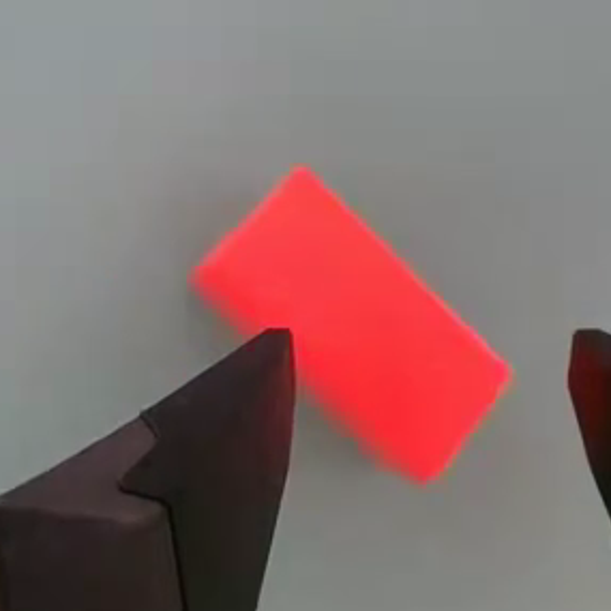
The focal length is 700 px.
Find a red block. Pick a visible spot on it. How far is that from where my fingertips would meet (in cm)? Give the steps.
Where the fingertips would meet: at (427, 368), depth ≈ 11.0 cm
Red block: at (354, 320), depth ≈ 13.2 cm
Ahead = object depth − fingertip depth = 13.2 − 11.0 = 2.2 cm
Right of the fingertips ≈ -1.2 cm
Down from the fingertips ≈ -0.5 cm
Total distance = √(ahead² + right² + down²) = √(2.2² + (-1.2)² + (-0.5)²) = 2.6 cm
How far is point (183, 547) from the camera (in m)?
0.067
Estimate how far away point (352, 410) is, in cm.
12.9
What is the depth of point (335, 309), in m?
0.132
